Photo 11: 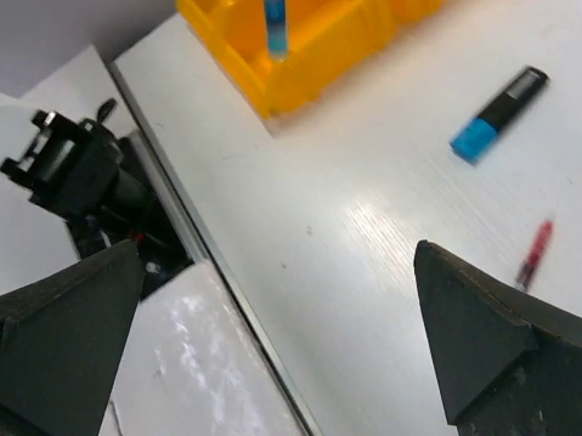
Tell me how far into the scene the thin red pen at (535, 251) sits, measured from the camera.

36.8cm

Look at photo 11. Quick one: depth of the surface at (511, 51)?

44.4cm

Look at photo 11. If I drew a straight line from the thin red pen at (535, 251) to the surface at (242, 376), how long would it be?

25.8cm

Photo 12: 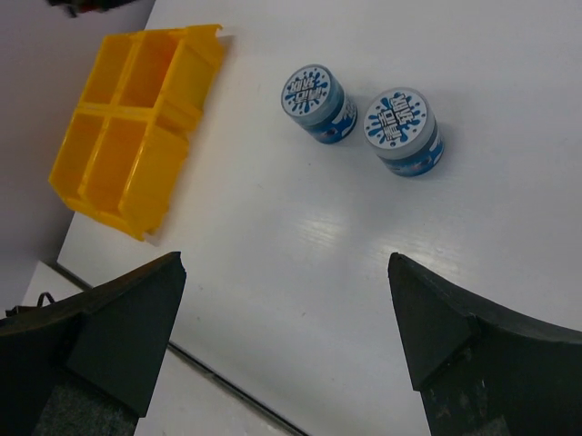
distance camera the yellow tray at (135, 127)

56.3cm

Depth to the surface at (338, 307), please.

38.0cm

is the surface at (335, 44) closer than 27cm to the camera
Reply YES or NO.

NO

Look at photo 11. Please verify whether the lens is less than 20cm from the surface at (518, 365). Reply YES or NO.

YES

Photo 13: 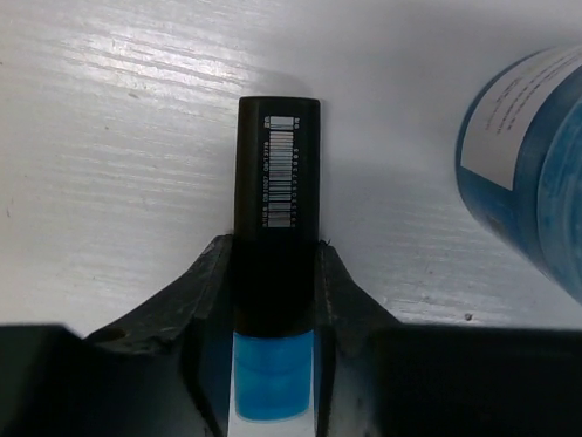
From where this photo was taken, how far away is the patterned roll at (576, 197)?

8.5cm

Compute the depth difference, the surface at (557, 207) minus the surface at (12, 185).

-5.9cm

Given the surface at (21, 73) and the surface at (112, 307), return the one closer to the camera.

The surface at (21, 73)

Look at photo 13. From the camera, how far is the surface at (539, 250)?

10.4cm

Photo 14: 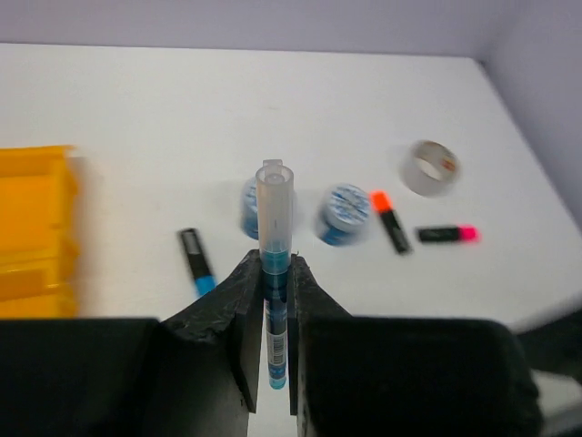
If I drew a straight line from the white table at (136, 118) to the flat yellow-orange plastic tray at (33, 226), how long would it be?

21.3cm

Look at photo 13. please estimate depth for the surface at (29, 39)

13.7cm

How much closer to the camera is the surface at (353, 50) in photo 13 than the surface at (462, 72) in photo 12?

23.4cm

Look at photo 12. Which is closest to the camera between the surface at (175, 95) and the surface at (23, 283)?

The surface at (175, 95)

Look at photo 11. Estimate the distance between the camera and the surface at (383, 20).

46.2cm

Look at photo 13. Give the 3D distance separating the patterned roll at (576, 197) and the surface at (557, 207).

0.6cm

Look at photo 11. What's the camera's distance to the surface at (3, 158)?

37.7cm

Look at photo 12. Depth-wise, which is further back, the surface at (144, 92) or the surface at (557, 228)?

The surface at (144, 92)

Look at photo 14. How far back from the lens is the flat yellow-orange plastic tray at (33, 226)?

43.7cm

